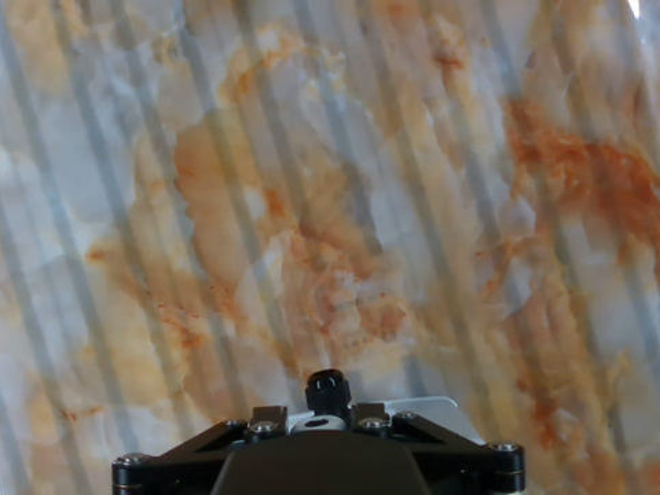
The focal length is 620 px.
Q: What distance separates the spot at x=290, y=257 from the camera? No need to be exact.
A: Maybe 43 cm.
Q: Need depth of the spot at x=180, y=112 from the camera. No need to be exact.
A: Roughly 43 cm.
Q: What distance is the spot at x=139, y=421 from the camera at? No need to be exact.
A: It's about 43 cm away.
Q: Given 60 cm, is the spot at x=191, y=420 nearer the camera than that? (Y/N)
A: Y
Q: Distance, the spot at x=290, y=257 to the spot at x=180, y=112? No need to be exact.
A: Roughly 12 cm.
